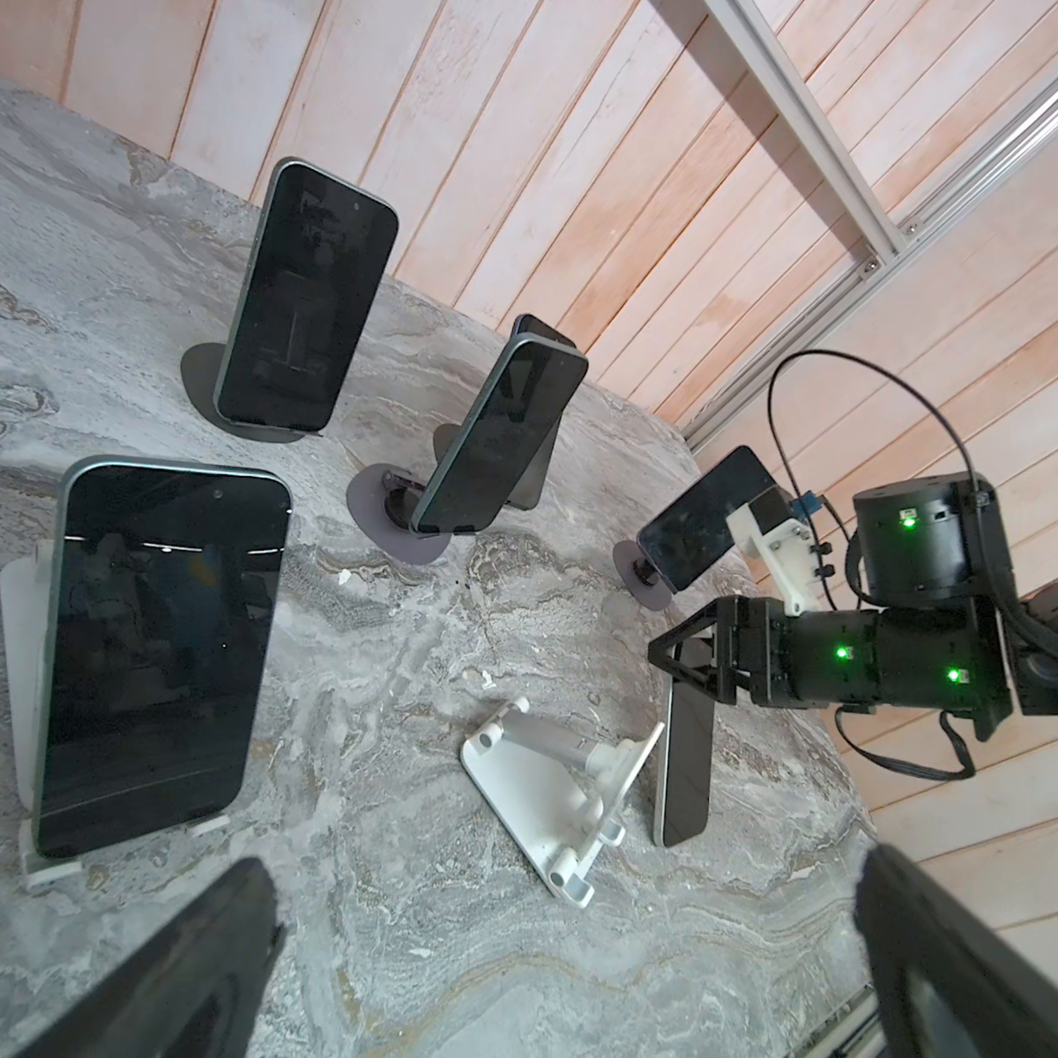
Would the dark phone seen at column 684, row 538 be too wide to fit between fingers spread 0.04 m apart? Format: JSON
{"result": true}
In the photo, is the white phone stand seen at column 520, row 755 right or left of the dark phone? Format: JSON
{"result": "left"}
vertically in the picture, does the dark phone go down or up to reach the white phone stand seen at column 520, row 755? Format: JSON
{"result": "down"}
